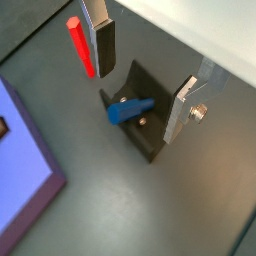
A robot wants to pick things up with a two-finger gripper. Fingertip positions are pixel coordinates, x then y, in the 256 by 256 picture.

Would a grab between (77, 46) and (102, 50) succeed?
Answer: No

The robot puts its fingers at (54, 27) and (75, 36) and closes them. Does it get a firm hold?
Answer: No

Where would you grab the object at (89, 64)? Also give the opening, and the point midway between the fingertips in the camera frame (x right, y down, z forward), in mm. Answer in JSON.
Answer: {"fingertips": [[68, 47], [90, 35]], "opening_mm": 43, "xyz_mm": [-82, -120, 284]}

